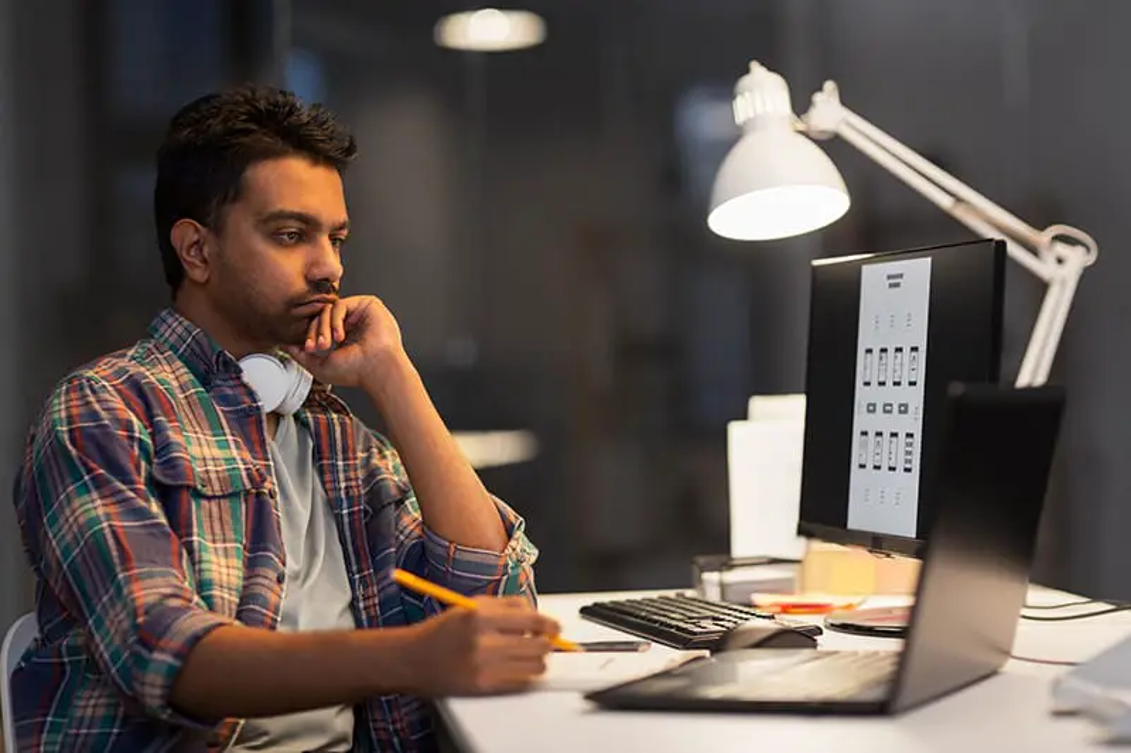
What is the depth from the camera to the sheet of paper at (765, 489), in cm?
207.6
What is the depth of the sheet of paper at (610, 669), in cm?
135.5
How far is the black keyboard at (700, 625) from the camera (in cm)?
163.9
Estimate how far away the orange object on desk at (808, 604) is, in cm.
179.3
